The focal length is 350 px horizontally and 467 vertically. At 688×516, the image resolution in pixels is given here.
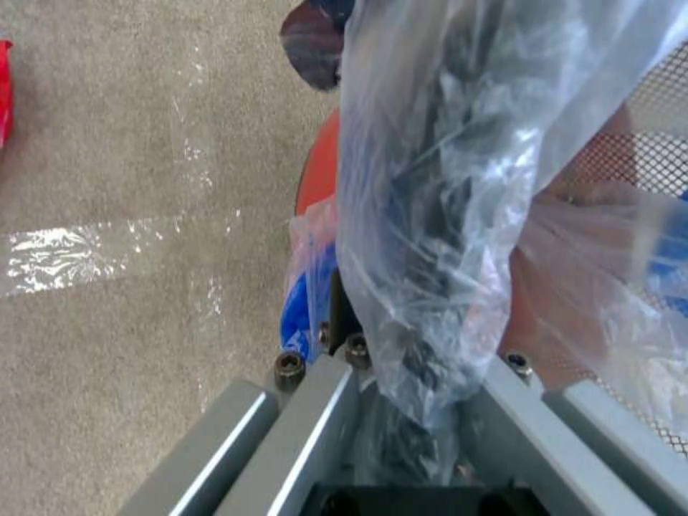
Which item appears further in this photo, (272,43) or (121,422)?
(272,43)

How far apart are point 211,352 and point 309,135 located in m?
0.21

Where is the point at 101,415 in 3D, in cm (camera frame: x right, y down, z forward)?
(-24.0, 11.8, 34.4)

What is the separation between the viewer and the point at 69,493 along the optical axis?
0.34 meters

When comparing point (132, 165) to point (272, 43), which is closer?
point (132, 165)

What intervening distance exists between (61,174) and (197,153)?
0.12 meters

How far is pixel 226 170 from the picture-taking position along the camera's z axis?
1.245 feet

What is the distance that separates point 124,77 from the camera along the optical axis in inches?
13.53

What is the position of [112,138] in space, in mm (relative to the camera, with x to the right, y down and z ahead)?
(-227, -87, 341)

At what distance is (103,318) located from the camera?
1.124 feet

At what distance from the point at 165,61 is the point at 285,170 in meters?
0.15

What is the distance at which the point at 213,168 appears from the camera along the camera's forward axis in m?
0.38

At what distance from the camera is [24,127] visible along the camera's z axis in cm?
31.8

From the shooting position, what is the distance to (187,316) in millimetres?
369

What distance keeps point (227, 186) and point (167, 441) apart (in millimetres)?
213

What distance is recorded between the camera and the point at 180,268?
1.201ft

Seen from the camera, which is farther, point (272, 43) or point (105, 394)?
point (272, 43)

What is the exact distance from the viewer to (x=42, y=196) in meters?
0.32

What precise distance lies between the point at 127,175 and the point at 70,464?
0.714 ft

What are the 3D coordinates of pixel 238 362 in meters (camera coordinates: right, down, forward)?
(-0.117, 0.088, 0.389)
